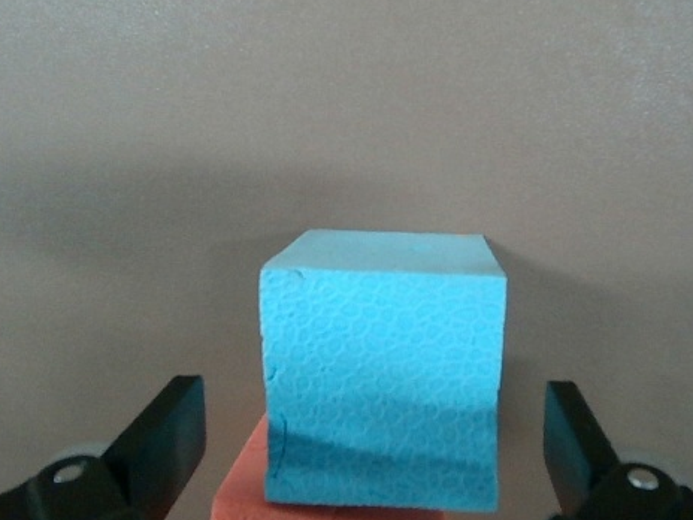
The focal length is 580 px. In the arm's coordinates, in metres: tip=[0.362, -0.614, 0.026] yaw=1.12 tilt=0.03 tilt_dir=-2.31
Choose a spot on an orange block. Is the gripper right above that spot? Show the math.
Orange block: at (321, 516)
Where the gripper would land: (376, 409)
Error right in the picture ~ -0.010 m
Error up in the picture ~ -0.009 m
Picture right, in the arm's axes = (cos(yaw), sin(yaw)) = (cos(1.12), sin(1.12)) = (0.436, 0.900)
Picture up, in the arm's axes = (-sin(yaw), cos(yaw)) = (-0.900, 0.436)
Move = error right * picture right + error up * picture up = -0.010 * (0.436, 0.900) + (-0.009) * (-0.900, 0.436) = (0.004, -0.013) m
Target = tip + move = (0.362, -0.614) + (0.004, -0.013) = (0.366, -0.627) m
Distance to move = sqrt(0.004**2 + (-0.013)**2) = 0.014 m
Lined up (within 0.02 m)? 0.014 < 0.02, so yes
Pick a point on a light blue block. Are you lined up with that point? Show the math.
Light blue block: at (381, 368)
Where the gripper would land: (376, 409)
Error right in the picture ~ 0.005 m
Error up in the picture ~ 0.026 m
Picture right, in the arm's axes = (cos(yaw), sin(yaw)) = (cos(1.12), sin(1.12)) = (0.436, 0.900)
Picture up, in the arm's axes = (-sin(yaw), cos(yaw)) = (-0.900, 0.436)
Move = error right * picture right + error up * picture up = 0.005 * (0.436, 0.900) + 0.026 * (-0.900, 0.436) = (-0.021, 0.016) m
Target = tip + move = (0.362, -0.614) + (-0.021, 0.016) = (0.341, -0.598) m
Distance to move = sqrt((-0.021)**2 + 0.016**2) = 0.026 m
Lined up (within 0.02 m)? 0.026 >= 0.02, so no
